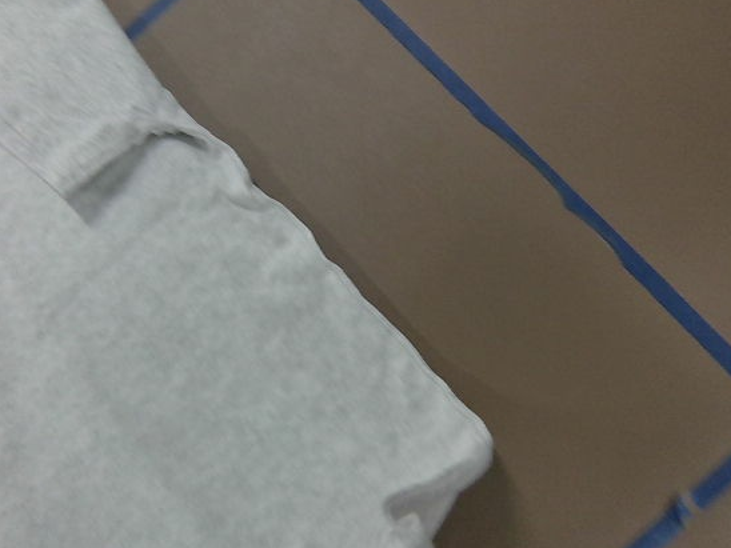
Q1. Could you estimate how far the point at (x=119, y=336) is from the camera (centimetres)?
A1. 33.8 centimetres

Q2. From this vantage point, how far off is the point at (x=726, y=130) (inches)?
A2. 12.5 inches

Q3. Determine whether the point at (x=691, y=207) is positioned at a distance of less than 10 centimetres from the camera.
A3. nope

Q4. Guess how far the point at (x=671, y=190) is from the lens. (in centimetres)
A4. 31.5 centimetres

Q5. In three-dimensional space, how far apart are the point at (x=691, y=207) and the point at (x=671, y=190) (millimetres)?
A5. 13 millimetres

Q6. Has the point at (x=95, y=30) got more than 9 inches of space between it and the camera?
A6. yep

